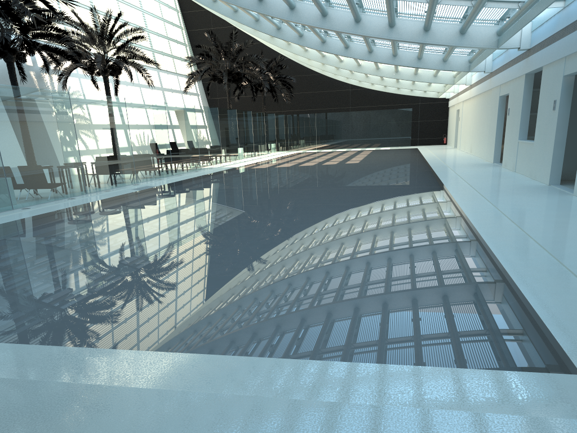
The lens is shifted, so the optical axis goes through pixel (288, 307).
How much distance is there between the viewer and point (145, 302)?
15.0ft

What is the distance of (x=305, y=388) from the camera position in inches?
113

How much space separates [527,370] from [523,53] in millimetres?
14277

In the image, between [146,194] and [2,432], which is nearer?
[2,432]

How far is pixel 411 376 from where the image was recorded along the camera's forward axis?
296 cm

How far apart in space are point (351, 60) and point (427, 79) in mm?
3958

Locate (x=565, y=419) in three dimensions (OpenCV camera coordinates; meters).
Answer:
(1.36, 0.55, 2.41)

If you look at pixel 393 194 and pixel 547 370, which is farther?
pixel 393 194

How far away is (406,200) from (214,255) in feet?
17.5

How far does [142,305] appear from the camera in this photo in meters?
4.50

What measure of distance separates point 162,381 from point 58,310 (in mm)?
2003

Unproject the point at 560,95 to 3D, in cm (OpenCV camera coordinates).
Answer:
(582, -456, 1051)

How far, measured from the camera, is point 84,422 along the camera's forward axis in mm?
2581

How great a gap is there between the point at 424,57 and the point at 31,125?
14.5m

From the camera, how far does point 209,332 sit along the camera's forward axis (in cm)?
379

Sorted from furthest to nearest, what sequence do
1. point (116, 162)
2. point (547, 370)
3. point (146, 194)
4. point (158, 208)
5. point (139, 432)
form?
point (116, 162) → point (146, 194) → point (158, 208) → point (547, 370) → point (139, 432)

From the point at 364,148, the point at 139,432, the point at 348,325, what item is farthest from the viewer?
the point at 364,148

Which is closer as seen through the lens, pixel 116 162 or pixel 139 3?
pixel 116 162

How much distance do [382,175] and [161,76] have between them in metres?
23.1

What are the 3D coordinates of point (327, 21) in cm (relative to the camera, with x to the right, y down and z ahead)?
(109, -812, 1391)

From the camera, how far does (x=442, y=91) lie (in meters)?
30.0

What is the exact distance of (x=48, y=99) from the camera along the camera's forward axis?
12.2 m

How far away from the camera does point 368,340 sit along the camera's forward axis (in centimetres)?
352
